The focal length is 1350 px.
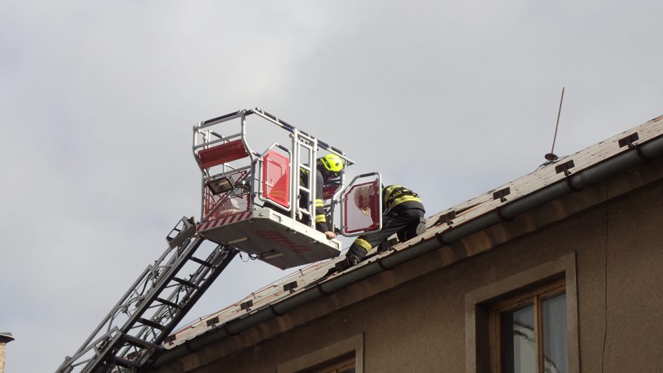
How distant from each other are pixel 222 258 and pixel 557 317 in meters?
6.71

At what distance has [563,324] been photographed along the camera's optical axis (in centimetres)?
1199

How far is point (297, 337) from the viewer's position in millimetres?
14992

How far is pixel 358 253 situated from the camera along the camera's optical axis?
16.1m

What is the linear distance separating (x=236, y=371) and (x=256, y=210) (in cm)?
204

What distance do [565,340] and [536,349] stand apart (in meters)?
0.35

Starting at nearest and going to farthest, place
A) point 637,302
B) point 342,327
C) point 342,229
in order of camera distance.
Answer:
point 637,302
point 342,327
point 342,229

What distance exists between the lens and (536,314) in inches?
485

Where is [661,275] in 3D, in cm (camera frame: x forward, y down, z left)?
(1117, 74, -273)

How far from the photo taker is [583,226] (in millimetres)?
12141

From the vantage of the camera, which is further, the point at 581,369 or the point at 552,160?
the point at 552,160

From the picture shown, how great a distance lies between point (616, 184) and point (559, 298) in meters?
1.16

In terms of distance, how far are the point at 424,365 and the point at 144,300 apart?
5838 millimetres

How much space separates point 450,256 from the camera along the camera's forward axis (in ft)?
43.6

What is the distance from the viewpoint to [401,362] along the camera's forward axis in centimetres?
1334

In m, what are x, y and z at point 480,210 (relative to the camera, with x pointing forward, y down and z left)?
(14.88, 0.26, -1.64)

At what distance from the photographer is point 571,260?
12.0 metres

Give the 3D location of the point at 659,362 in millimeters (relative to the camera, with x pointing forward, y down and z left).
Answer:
(10750, 1401, -2603)

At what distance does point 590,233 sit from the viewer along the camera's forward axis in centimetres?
1205

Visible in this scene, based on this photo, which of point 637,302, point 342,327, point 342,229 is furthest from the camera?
point 342,229

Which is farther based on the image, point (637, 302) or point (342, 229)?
point (342, 229)

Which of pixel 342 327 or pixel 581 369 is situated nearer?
pixel 581 369

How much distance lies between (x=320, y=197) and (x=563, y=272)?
6016mm
